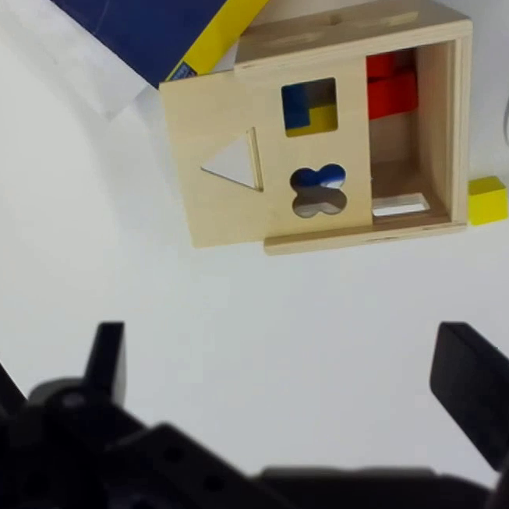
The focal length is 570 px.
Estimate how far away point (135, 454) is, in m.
0.092
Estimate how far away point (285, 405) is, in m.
0.697
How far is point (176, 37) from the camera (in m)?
0.444
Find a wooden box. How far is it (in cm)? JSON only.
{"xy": [399, 153], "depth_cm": 48.7}
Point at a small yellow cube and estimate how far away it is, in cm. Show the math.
Pixel: (489, 193)
Opposite edges: (488, 177), (488, 223)
Span in pixels = 223 - 177 = 46 px
Real span ≈ 4.1 cm
Depth = focal length * real span / span in pixels = 570 * 4.1 / 46 = 50.8 cm
